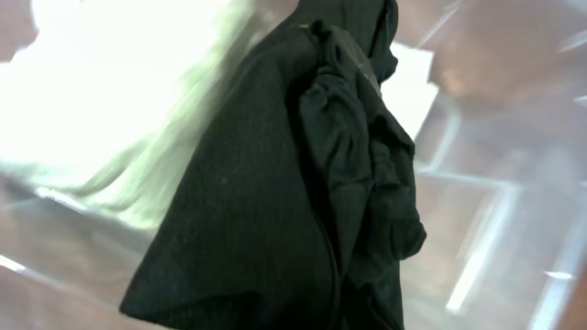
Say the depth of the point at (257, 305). Around 2.7 inches.
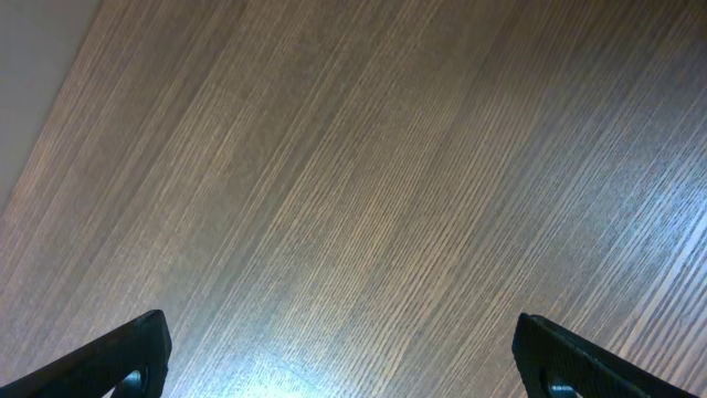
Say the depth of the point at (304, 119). Around 11.5 inches.
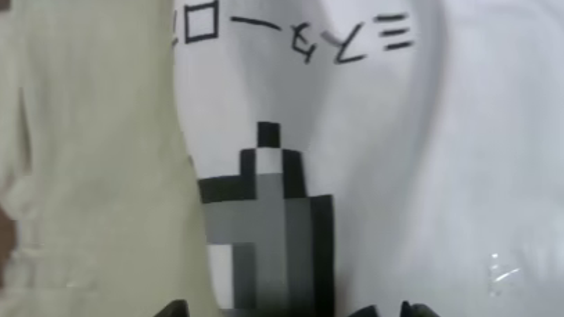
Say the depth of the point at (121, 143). Around 6.2 inches.
